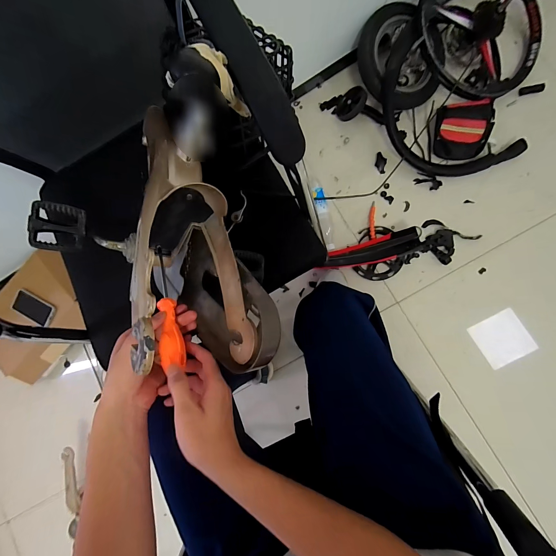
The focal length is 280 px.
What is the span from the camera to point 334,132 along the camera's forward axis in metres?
0.97

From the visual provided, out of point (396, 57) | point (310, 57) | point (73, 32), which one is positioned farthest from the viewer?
point (310, 57)

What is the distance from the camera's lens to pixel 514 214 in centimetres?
85.8

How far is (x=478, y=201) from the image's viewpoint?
2.858 ft

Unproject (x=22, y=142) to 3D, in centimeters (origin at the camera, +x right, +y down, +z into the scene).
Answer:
(-49.5, -26.3, 54.2)

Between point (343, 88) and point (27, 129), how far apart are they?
36.32 inches

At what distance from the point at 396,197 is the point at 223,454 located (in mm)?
894

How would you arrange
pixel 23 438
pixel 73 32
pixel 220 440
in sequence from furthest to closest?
pixel 23 438, pixel 73 32, pixel 220 440

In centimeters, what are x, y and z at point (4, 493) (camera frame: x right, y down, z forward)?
(-104.6, 82.3, 106.8)

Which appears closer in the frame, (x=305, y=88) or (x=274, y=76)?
(x=274, y=76)

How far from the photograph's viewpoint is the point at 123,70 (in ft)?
1.79

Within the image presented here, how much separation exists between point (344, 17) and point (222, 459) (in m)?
1.18

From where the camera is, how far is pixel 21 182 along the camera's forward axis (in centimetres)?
88.3

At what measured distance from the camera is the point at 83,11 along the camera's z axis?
0.47 metres

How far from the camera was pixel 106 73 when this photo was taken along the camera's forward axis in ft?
1.77

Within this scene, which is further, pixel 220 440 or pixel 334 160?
pixel 334 160

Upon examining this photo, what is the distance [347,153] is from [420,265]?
17.67 inches

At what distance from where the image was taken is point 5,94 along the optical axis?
490mm

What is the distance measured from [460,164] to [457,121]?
126 mm

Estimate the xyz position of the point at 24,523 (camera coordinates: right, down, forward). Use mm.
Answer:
(-942, 912, 1036)

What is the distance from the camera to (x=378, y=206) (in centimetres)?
92.7

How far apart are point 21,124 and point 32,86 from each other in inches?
2.89

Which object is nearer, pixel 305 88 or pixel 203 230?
pixel 203 230
